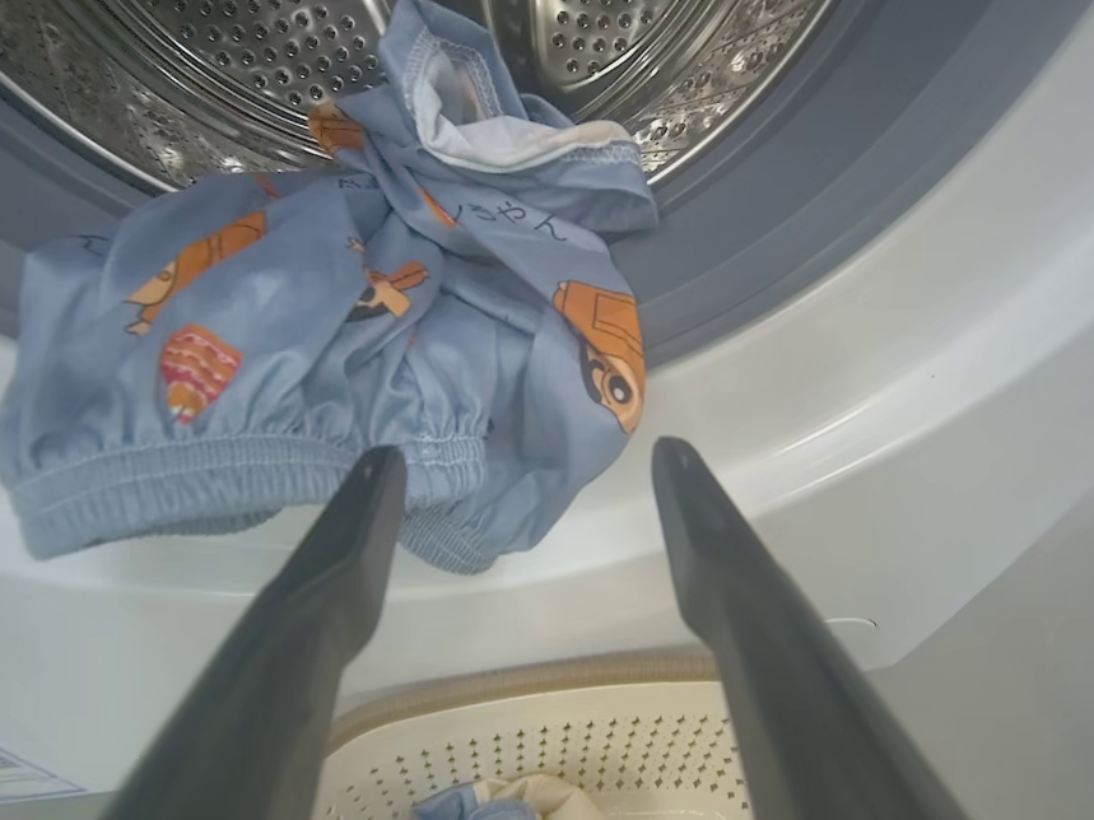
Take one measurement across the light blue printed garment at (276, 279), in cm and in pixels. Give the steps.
Actual span ≈ 16.0 cm
Edges: (23, 270), (632, 292)
Span in the image = √((632 - 23)² + (292 - 270)²) = 609 px
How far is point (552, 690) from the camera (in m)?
0.310
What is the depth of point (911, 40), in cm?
15.7
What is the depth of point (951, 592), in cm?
35.2
